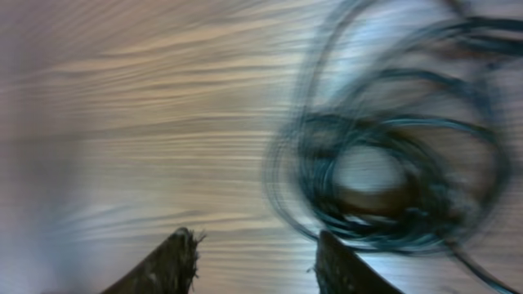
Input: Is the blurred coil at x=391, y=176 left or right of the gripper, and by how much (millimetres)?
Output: Right 93 mm.
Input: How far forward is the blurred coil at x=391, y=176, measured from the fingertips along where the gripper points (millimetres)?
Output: 89 mm.
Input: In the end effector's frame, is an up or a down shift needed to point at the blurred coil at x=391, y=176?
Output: Down.
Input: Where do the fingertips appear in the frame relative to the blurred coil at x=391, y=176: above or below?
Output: Below.
